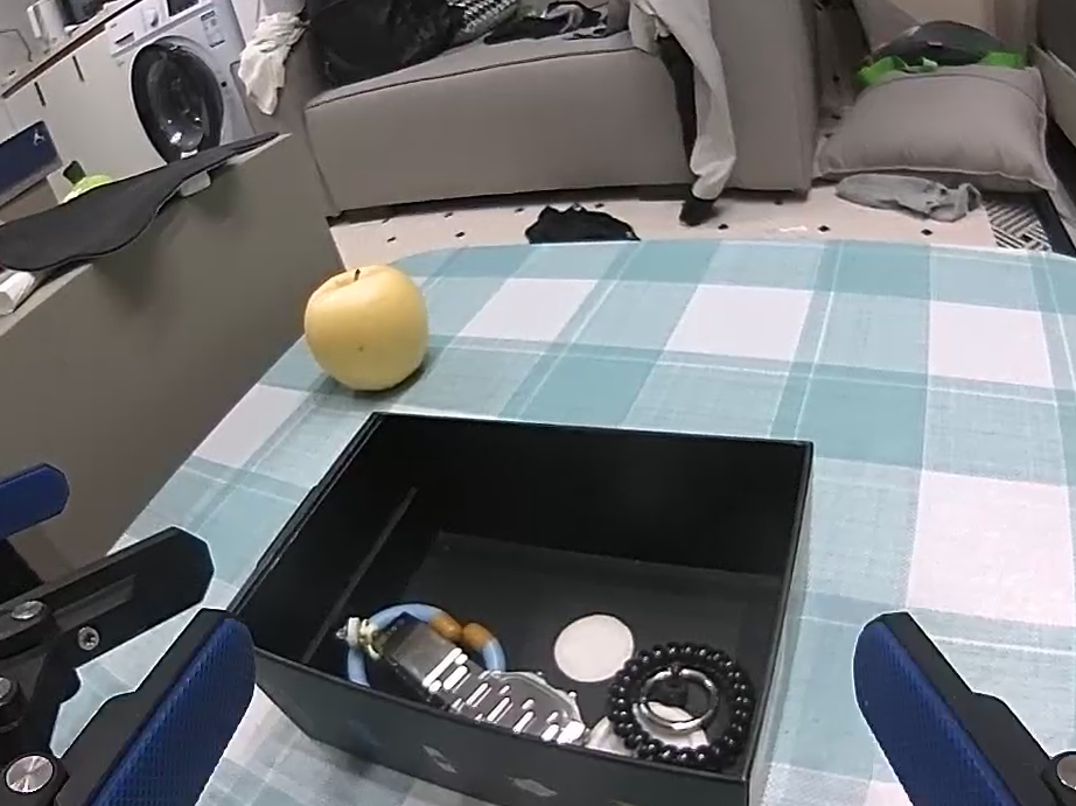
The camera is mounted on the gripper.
**Question:** Estimate the camera's range to the white disc located at [592, 650].
**Answer:** around 25.6 centimeters

**Question:** Estimate the camera's range to the yellow apple.
**Answer:** around 39.4 centimeters

**Question:** Estimate the camera's range to the black box.
**Answer:** around 29.6 centimeters

**Question:** What width must the gripper clear to close on the yellow apple?
**Answer:** around 7.3 centimeters

**Question:** What's the straight distance from the black box located at [521, 528] over to the white disc located at [592, 650]?
**Answer:** around 6.3 centimeters

